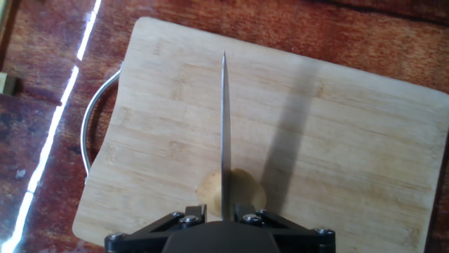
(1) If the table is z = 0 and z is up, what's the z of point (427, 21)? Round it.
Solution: It's 0 centimeters up.
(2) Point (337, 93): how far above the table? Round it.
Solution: Its height is 2 centimeters.
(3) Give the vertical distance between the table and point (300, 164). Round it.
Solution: It's 2 centimeters up.
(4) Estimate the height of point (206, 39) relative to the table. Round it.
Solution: It's 2 centimeters up.
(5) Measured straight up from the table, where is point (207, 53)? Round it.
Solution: It's 2 centimeters up.
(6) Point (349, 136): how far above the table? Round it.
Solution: It's 2 centimeters up.
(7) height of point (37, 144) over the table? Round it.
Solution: It's 0 centimeters up.
